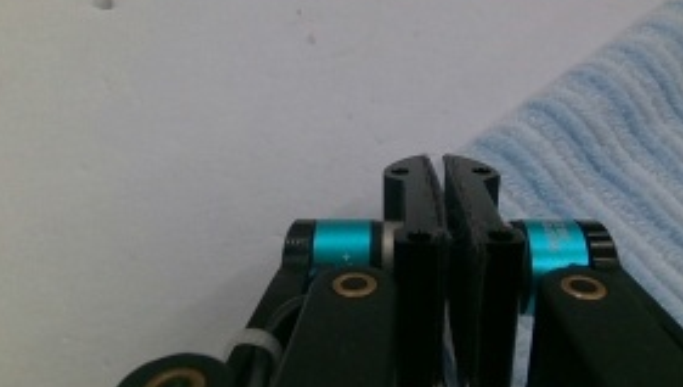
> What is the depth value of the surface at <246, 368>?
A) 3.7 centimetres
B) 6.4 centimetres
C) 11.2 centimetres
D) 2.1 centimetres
B)
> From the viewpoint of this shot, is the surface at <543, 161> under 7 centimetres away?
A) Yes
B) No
B)
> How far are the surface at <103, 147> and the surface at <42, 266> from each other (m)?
0.031 metres.
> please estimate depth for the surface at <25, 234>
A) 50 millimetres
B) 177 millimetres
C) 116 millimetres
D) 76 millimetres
C)
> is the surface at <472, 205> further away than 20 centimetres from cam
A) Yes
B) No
B)
